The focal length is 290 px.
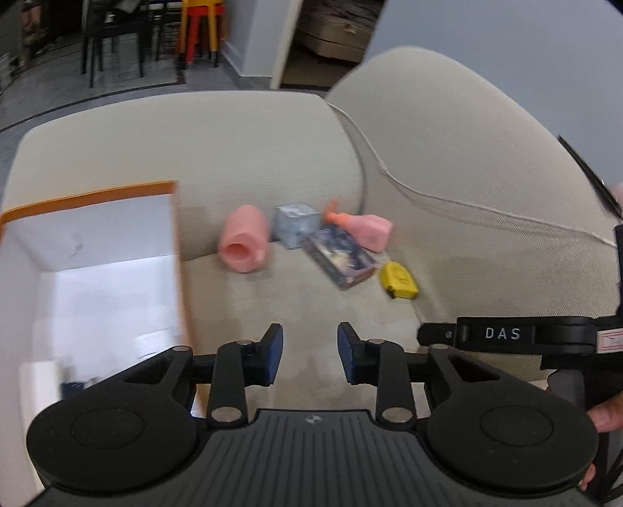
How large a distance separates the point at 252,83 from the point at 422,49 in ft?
4.896

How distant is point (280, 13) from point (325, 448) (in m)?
1.858

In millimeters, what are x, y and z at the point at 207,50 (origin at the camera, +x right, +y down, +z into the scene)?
(-836, -1645, 1705)

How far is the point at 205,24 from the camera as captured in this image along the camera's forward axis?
1381mm

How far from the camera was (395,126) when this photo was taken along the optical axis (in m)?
0.403

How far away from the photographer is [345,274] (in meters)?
0.355

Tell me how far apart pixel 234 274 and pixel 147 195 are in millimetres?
142

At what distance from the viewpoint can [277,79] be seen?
1.579m

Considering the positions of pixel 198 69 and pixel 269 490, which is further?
pixel 198 69

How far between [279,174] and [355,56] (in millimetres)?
2657

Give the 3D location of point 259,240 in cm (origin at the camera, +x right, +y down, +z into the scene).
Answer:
(-6.3, -2.6, 32.9)

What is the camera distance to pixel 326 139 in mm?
458

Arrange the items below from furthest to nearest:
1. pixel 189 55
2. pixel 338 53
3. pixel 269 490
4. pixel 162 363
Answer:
pixel 338 53, pixel 189 55, pixel 162 363, pixel 269 490

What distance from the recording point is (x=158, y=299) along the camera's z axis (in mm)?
289

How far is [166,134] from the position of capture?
1.143ft

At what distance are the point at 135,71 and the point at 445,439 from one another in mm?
2445

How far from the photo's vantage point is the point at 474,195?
31.6cm

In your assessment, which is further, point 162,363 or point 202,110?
point 202,110

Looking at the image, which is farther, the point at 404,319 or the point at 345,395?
the point at 404,319

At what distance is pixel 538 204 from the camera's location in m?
0.258

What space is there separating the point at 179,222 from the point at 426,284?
1.113ft

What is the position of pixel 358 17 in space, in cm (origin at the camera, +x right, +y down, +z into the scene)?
(41.3, -235.9, 204.3)

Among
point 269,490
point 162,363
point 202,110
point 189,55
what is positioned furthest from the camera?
point 189,55
